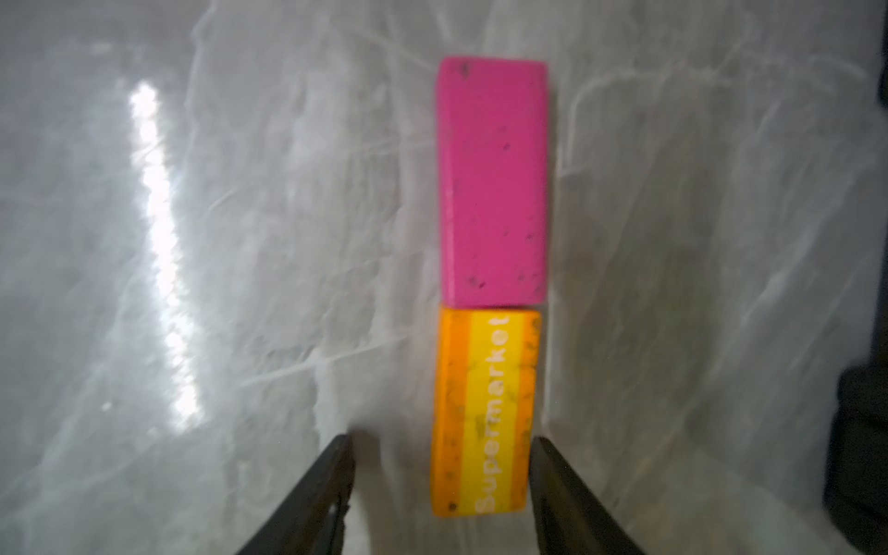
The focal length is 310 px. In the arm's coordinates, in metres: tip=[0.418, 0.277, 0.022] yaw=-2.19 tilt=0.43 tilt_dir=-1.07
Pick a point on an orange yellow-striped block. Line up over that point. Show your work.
Orange yellow-striped block: pixel (488, 342)
Spot straight below the gripper: (442, 454)
Offset right in the picture: about 0.012 m
Offset up in the picture: about 0.033 m
Picture right, in the arm's axes = (cos(yaw), sin(yaw)) = (cos(-2.19), sin(-2.19)) = (-0.580, -0.814)
Picture up, in the arm's axes = (-sin(yaw), cos(yaw)) = (0.814, -0.580)
Move = offset right * picture right + offset up * picture up = 0.012 * (-0.580, -0.814) + 0.033 * (0.814, -0.580) = (0.020, -0.029) m
Target = tip + move = (0.418, 0.277) + (0.020, -0.029) = (0.438, 0.248) m
Distance to move = sqrt(0.020^2 + (-0.029)^2) = 0.035 m
Lined up to begin with (within 0.02 m)? 0.035 >= 0.02, so no
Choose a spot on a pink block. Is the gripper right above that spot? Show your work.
Pink block: pixel (491, 93)
Spot straight below the gripper: (442, 454)
Offset right in the picture: about 0.011 m
Offset up in the picture: about 0.095 m
Picture right, in the arm's axes = (cos(yaw), sin(yaw)) = (cos(-2.19), sin(-2.19)) = (-0.580, -0.814)
Picture up, in the arm's axes = (-sin(yaw), cos(yaw)) = (0.814, -0.580)
Move = offset right * picture right + offset up * picture up = 0.011 * (-0.580, -0.814) + 0.095 * (0.814, -0.580) = (0.071, -0.064) m
Target = tip + move = (0.418, 0.277) + (0.071, -0.064) = (0.489, 0.213) m
Distance to move = sqrt(0.071^2 + (-0.064)^2) = 0.096 m
Lined up (within 0.02 m)? 0.096 >= 0.02, so no
